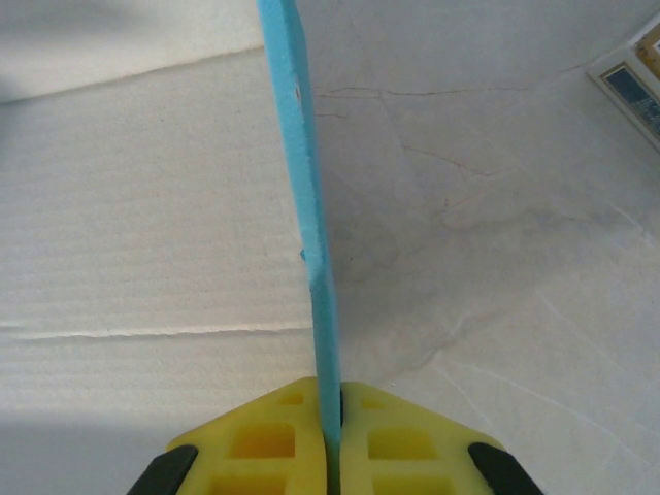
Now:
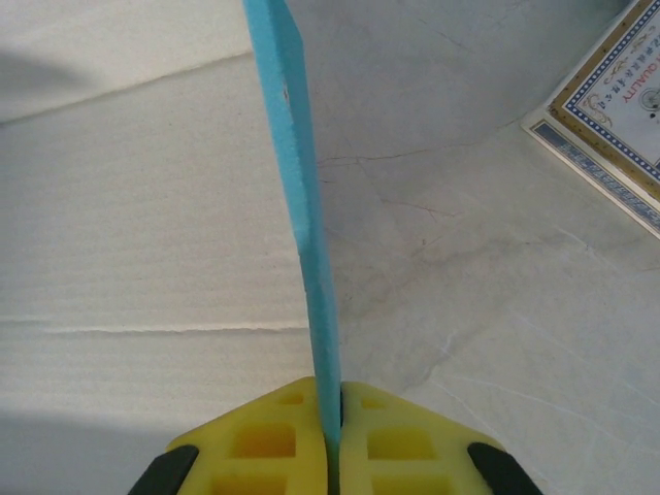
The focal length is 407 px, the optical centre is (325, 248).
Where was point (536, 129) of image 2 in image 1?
[609, 77]
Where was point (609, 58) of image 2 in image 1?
out of view
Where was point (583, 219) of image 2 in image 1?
[644, 197]
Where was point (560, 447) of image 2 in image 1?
[570, 457]
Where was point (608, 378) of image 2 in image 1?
[641, 389]
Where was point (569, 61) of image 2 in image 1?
out of view
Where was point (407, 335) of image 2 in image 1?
[412, 310]
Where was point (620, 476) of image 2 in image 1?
out of view
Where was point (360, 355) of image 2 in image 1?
[354, 326]
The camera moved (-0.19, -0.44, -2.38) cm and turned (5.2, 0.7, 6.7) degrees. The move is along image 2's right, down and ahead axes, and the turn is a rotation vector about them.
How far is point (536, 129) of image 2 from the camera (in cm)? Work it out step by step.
In image 1: (609, 77)
Lens distortion: small
With the camera's turn undone = (609, 77) rotated by (-5.2, -0.7, -6.7) degrees = (573, 90)
Disparity in y = 90 - 129 = -39 px
Pixels from centre = 90 - 248 = -158 px
Depth = (focal length * move down - pixels from centre * move ahead) / disparity = (407 * (-0.44) - (-158) * (-2.38)) / (-39) = (-179.08 - 376.04) / (-39) = -555.12 / (-39) = 14.2 cm
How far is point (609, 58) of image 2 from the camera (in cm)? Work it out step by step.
In image 1: out of view, so can't triangulate
Depth ≈ 12.8 cm
